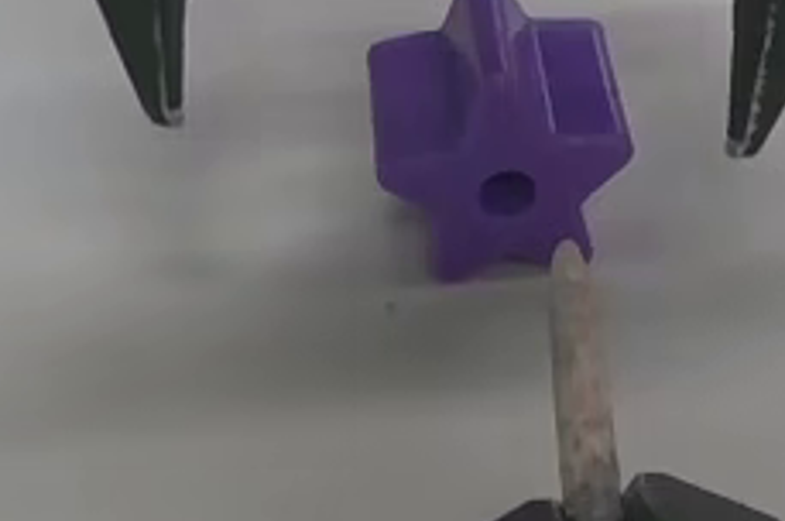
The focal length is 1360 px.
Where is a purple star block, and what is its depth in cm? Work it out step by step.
Location: (502, 118)
Opposite edges: (376, 148), (617, 92)
Size in pixels = √((617 - 376)² + (148 - 92)²) = 247 px
Physical size ≈ 3.1 cm
Depth = focal length · physical size / size in pixels = 1360 · 3.1 / 247 = 17.1 cm
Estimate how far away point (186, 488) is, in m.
0.162
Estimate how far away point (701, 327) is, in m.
0.174
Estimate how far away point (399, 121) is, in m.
0.173
